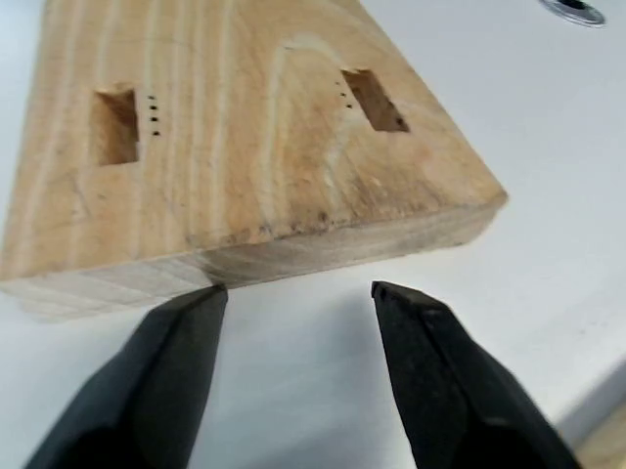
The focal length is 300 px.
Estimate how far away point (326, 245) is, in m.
0.100
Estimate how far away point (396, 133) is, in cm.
11.4
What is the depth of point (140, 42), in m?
0.121
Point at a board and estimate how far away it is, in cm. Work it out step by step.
Position in the image: (231, 142)
Edge pixels: (21, 159), (479, 159)
Size in pixels = 479 - 21 = 458 px
True size: about 15.9 cm
Depth = focal length * true size / size in pixels = 300 * 15.9 / 458 = 10.4 cm
